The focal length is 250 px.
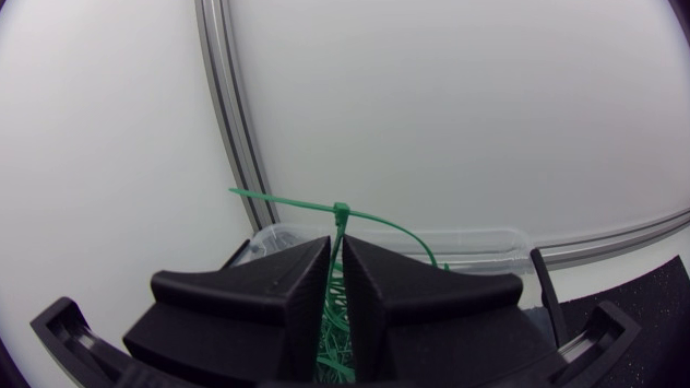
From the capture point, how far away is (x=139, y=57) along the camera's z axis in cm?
18.9

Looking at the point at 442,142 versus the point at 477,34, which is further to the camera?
the point at 442,142

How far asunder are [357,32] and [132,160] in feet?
1.057

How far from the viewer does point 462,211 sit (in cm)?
35.7

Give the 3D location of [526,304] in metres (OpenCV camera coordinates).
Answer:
(0.274, 0.172, 0.273)

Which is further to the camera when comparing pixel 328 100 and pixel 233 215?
pixel 233 215

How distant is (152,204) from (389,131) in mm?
329

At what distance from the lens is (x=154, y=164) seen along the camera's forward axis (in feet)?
0.791

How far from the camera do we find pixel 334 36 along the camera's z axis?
27.8cm

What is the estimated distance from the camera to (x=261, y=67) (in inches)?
12.82

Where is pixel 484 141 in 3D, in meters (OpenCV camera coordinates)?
(0.191, -0.068, 0.296)

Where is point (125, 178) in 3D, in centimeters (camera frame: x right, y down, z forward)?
(-25.2, -1.1, 20.1)

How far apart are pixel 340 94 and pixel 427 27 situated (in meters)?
0.150

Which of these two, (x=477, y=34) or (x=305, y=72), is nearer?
(x=477, y=34)

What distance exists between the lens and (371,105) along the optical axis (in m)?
0.316

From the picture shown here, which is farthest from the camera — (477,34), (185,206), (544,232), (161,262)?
(544,232)

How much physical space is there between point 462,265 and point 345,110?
29.6 centimetres

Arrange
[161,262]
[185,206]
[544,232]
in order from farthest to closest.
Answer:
1. [544,232]
2. [185,206]
3. [161,262]

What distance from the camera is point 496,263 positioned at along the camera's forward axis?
33.8cm

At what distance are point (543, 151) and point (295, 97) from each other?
378mm

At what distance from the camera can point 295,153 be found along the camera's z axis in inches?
15.25

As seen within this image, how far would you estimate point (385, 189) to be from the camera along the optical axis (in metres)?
0.376

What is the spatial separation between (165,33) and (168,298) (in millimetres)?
359
